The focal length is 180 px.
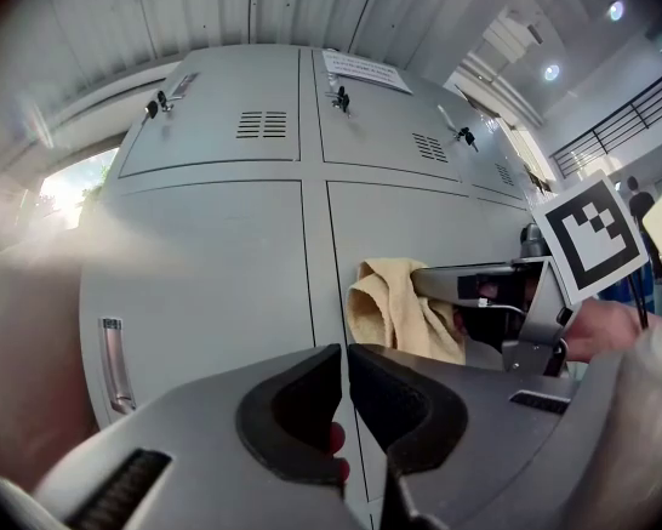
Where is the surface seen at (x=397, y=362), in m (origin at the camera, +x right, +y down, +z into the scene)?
(0.031, 0.047, 0.079)

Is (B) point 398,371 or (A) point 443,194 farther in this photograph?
(A) point 443,194

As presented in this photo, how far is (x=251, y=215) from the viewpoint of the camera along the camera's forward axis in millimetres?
178

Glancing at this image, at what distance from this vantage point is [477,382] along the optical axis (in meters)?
0.051

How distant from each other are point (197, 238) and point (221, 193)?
55mm

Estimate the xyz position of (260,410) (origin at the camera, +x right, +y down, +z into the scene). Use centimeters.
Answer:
(-2.3, 4.6, 4.7)

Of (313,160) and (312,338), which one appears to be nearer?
(312,338)

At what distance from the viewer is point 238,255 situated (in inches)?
6.59

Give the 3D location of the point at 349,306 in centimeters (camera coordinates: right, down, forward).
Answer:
(1.7, 3.8, 16.7)

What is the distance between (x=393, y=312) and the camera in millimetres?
155

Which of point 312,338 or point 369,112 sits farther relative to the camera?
point 369,112

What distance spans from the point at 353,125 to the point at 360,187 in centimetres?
12.3

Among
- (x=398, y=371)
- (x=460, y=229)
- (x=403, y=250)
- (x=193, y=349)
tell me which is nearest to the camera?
(x=398, y=371)

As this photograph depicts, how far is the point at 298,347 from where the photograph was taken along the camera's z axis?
162 mm

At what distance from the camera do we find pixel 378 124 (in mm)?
253

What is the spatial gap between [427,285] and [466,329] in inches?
2.92

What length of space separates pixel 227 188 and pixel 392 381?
222mm

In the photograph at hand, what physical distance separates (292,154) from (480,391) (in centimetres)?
26.1

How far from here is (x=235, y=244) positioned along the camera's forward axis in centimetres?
16.9

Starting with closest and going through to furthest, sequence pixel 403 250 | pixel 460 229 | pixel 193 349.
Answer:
pixel 193 349, pixel 403 250, pixel 460 229

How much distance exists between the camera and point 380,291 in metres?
0.160

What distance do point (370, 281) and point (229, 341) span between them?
13.9 centimetres

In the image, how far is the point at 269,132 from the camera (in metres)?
0.204
